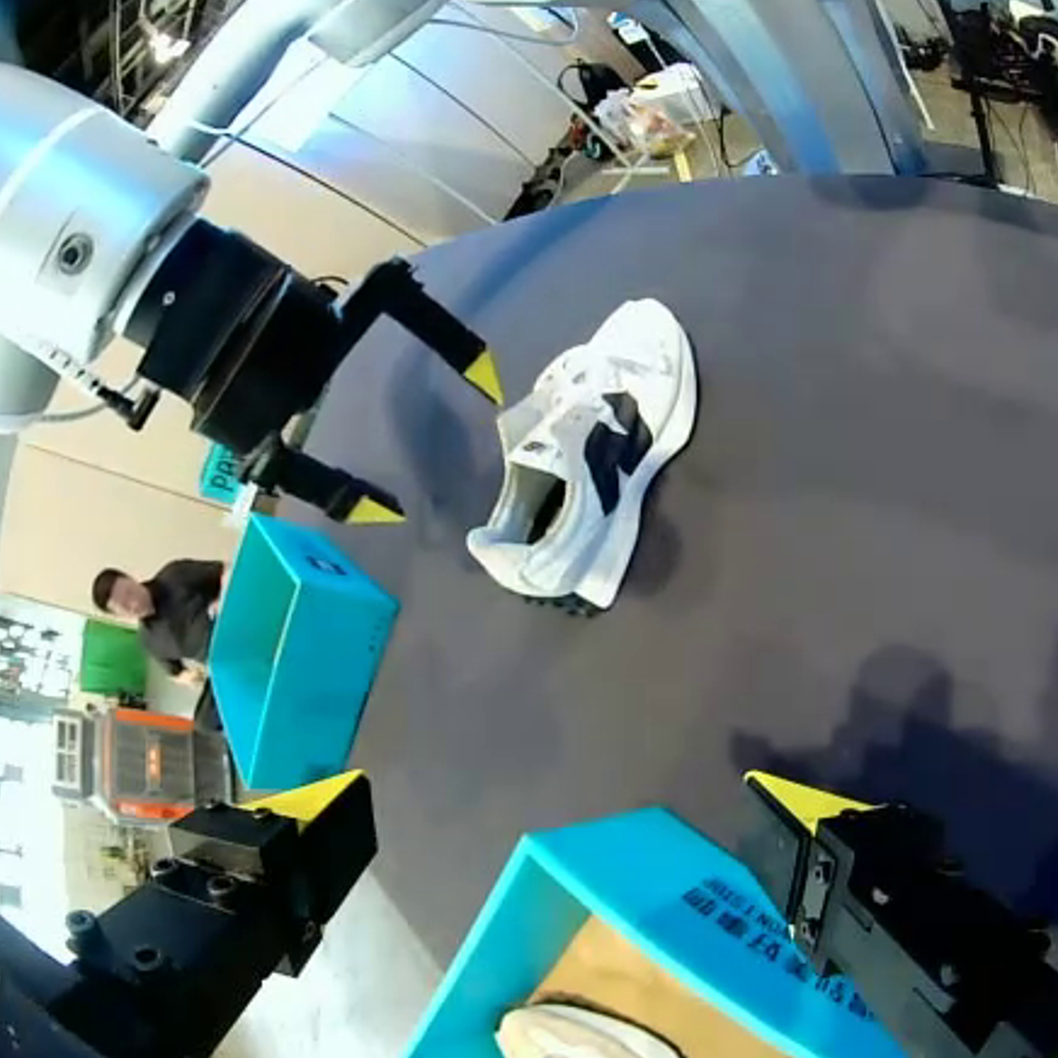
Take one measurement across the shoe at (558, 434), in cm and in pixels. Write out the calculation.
Actual span ~ 13.1 cm
Opposite edges: (507, 411), (654, 479)
Span in the image = sqrt((654 - 507)**2 + (479 - 411)**2) = 162 px
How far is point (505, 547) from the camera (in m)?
0.371
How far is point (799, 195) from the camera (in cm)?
37.5
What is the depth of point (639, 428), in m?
0.386
